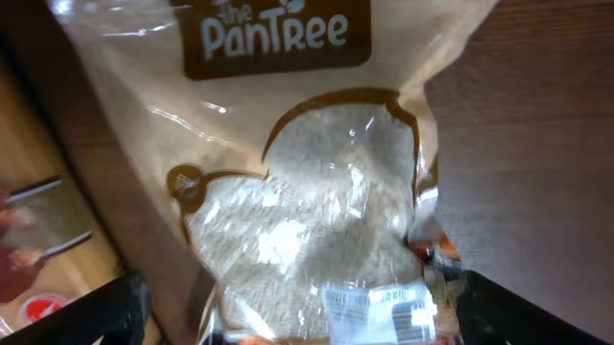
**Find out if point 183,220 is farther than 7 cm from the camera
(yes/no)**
Yes

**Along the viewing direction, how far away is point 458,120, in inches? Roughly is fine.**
About 5 in

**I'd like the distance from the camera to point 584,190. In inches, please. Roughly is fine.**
About 6 in

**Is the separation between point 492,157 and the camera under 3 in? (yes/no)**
No

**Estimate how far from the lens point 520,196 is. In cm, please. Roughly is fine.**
About 15 cm

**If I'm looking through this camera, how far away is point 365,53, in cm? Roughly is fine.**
About 11 cm

